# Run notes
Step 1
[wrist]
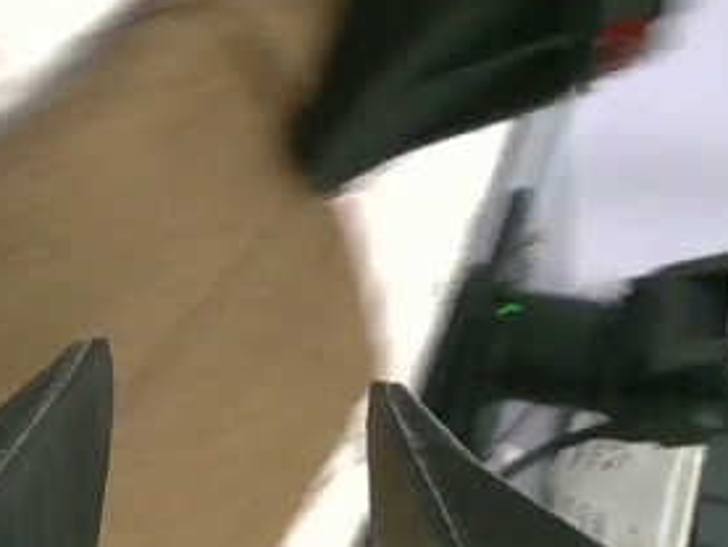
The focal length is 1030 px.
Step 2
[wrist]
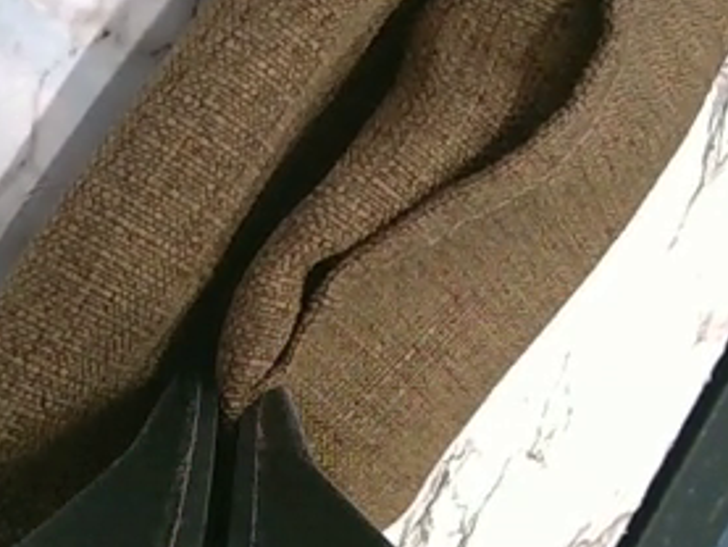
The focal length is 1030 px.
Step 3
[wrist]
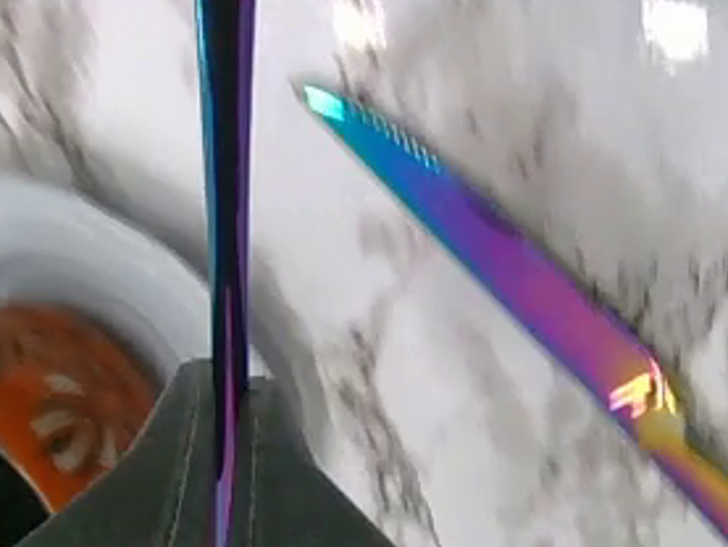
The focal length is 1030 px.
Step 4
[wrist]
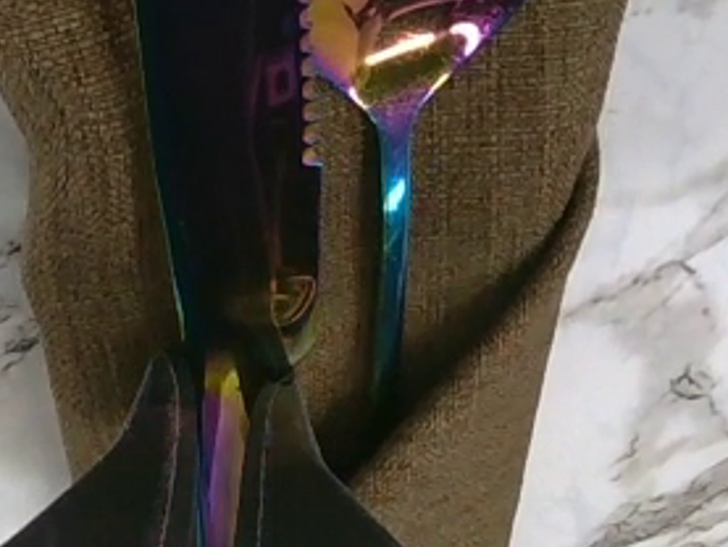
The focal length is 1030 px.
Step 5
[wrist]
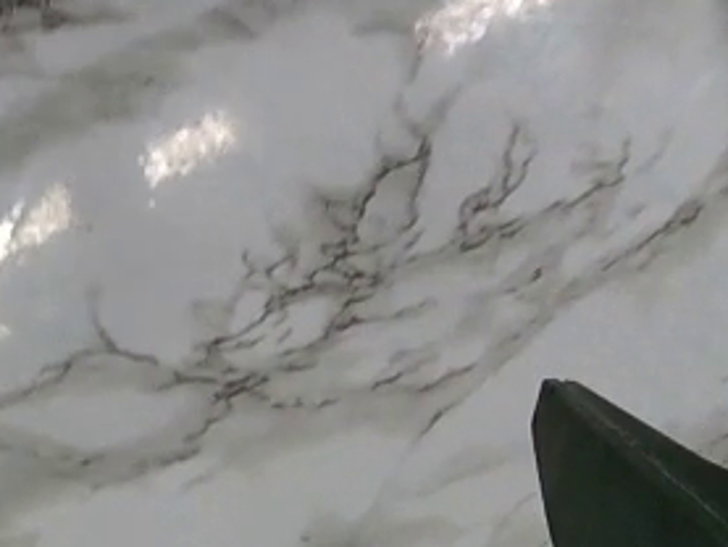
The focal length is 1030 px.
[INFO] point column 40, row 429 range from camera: 26.6 centimeters.
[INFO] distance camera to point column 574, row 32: 25.8 centimeters.
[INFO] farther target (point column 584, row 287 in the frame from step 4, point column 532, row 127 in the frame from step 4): Point column 584, row 287 in the frame from step 4.
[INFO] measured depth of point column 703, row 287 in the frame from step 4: 22.1 centimeters.
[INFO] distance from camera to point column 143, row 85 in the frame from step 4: 12.0 centimeters.
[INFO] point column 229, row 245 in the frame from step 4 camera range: 12.5 centimeters.
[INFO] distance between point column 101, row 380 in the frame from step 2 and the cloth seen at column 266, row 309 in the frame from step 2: 2.3 centimeters.
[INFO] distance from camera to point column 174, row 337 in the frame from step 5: 26.5 centimeters.
